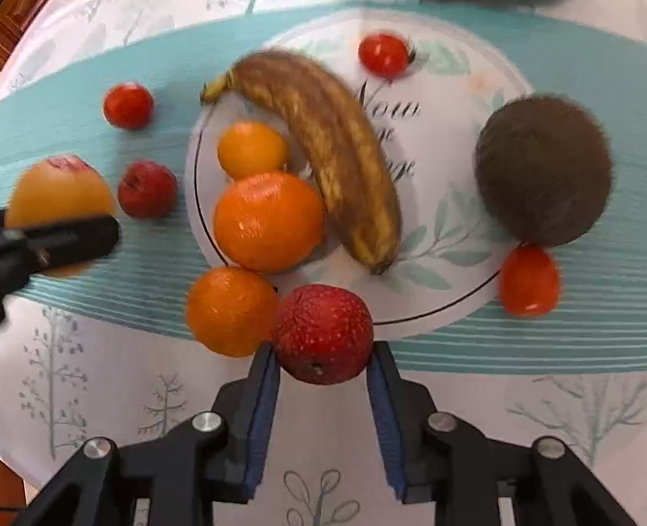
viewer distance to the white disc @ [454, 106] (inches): 7
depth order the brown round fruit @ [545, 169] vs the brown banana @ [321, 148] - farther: brown banana
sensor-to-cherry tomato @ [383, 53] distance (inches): 7
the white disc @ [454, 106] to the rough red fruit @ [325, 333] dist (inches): 6
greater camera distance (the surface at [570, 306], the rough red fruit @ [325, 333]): surface at [570, 306]
